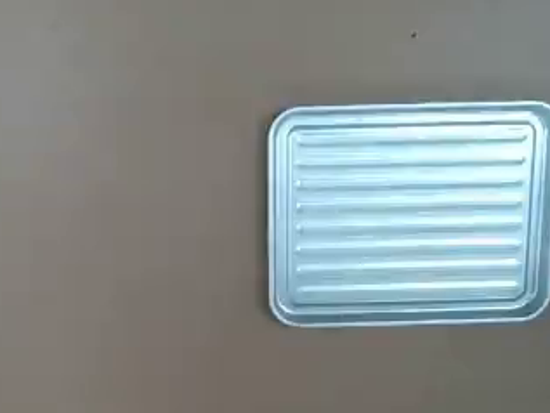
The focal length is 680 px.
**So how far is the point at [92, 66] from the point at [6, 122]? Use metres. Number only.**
0.092

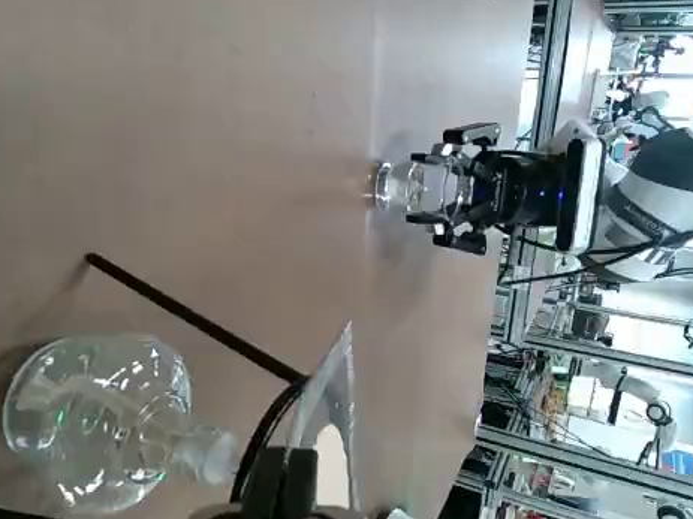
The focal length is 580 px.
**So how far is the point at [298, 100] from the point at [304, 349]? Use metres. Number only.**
0.202

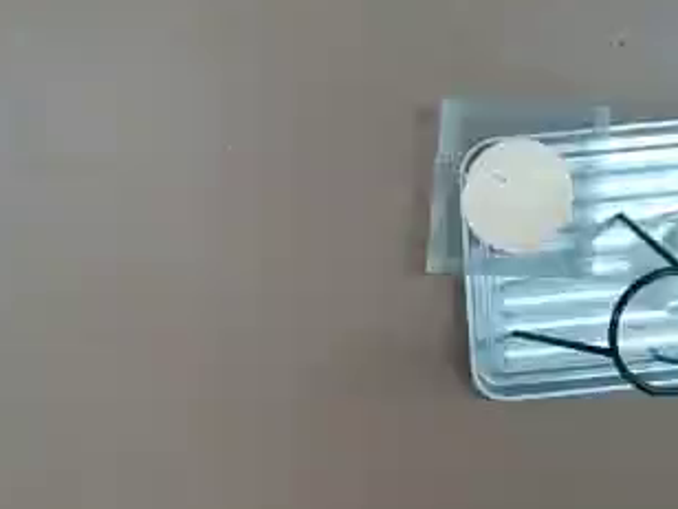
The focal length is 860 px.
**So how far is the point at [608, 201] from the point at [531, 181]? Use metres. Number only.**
0.065

